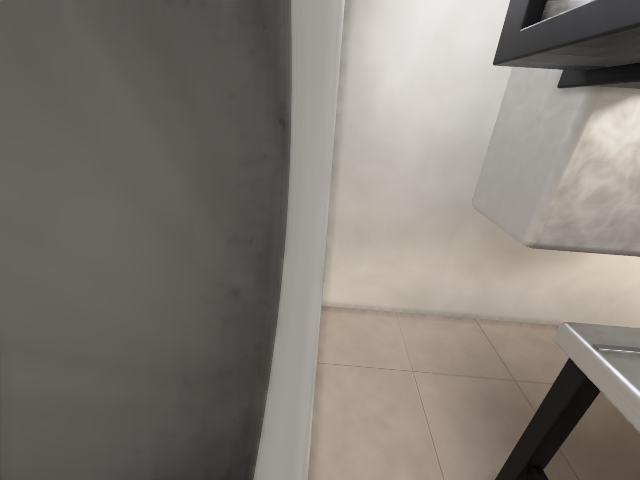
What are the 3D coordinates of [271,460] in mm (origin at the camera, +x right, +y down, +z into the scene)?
(-4, 17, 21)

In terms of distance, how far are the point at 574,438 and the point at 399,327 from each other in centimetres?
83.0

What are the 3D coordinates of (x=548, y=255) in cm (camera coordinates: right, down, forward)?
(128.8, 8.7, 158.7)

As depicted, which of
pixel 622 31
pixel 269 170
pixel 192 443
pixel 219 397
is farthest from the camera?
pixel 622 31

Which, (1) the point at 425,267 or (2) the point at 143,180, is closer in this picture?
(2) the point at 143,180

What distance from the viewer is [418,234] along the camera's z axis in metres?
1.577

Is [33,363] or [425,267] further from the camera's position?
[425,267]

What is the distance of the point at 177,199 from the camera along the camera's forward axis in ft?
0.321

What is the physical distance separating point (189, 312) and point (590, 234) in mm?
965

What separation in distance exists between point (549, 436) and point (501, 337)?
3.223 ft

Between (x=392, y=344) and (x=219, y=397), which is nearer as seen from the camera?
(x=219, y=397)

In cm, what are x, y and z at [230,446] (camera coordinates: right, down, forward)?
(-5.9, 13.6, 18.5)

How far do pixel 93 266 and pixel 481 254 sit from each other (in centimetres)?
182.6

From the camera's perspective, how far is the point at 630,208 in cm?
68.9

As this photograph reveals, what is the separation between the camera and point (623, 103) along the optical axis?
0.596 m

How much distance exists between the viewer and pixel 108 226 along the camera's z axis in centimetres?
6.8

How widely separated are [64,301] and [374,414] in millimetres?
1382

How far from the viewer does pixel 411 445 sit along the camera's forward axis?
1095mm

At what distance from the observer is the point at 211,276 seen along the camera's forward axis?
0.434 feet

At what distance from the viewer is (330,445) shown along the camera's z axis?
107.8cm

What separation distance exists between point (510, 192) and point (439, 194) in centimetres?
65.6

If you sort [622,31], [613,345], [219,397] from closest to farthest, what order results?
[219,397] → [622,31] → [613,345]

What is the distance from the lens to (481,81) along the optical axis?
124.8cm
